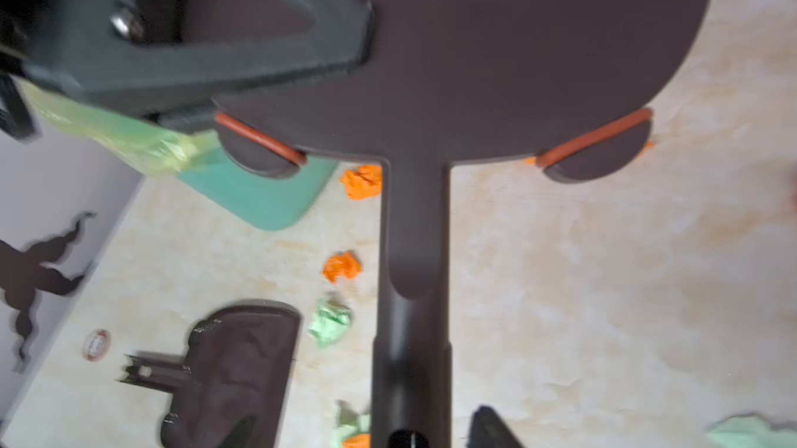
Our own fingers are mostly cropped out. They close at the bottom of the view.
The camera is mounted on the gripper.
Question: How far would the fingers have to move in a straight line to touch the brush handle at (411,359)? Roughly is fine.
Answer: 2 centimetres

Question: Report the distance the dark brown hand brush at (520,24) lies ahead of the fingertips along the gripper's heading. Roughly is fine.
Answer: 5 centimetres

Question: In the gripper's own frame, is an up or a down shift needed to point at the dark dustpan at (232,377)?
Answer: Down

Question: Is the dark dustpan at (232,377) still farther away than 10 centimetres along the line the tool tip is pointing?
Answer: Yes

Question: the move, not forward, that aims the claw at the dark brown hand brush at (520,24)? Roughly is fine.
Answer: 4 centimetres right; 8 centimetres up

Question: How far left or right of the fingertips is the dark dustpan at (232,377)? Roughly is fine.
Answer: 14 centimetres left

